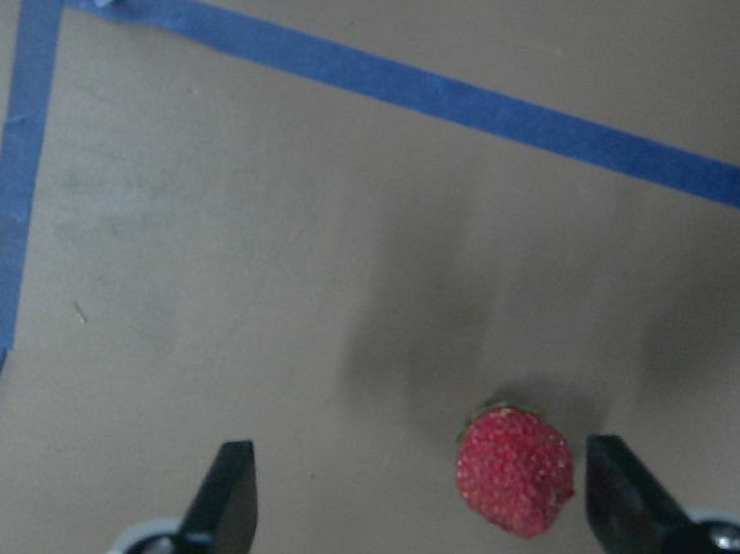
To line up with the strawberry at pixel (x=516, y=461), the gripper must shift right.
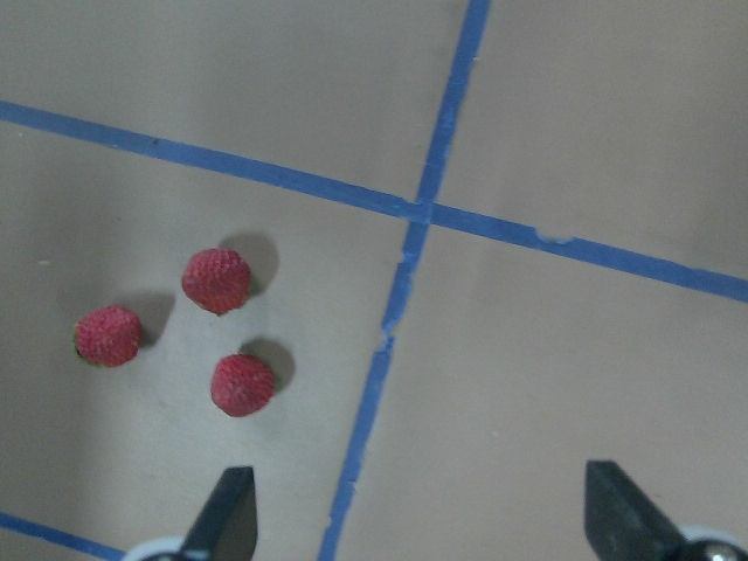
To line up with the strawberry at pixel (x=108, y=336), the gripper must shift left.
